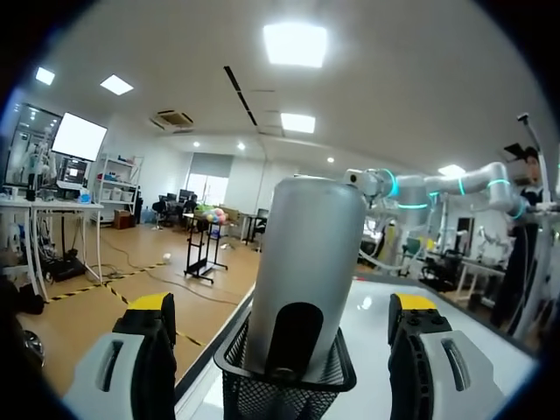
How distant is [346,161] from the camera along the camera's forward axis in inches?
170.65

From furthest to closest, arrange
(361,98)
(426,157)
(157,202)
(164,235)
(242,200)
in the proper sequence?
(242,200) → (157,202) → (164,235) → (426,157) → (361,98)

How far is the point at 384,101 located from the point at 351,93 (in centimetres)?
47.8

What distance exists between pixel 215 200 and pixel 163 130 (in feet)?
8.39

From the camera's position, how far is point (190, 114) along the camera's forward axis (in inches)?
117.18

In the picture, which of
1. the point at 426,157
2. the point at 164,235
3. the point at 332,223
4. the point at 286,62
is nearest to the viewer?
the point at 332,223

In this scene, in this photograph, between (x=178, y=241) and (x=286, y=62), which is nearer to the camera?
(x=286, y=62)

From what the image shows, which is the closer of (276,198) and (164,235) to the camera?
(276,198)

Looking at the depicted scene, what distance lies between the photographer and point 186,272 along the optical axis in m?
1.99

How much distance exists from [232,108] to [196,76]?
40.46 inches

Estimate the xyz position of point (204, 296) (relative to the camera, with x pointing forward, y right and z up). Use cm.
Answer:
(167.9, -83.6, -83.1)

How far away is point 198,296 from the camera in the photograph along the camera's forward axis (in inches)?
64.73

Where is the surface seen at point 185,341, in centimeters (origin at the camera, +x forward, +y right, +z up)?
(94.0, -69.7, -87.8)

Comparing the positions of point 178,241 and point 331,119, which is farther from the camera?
point 178,241

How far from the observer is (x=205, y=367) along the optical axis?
0.461ft

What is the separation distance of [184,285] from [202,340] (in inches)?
35.37

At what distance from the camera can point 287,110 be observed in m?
2.73

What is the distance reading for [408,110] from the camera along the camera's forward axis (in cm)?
184.0

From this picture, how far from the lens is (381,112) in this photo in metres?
2.13

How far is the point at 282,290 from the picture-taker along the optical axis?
72 millimetres

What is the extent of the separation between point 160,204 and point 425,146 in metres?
6.05

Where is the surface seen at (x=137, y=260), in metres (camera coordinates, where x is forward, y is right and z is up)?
(1.863, -1.969, -0.588)

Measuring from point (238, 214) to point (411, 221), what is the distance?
8.211ft
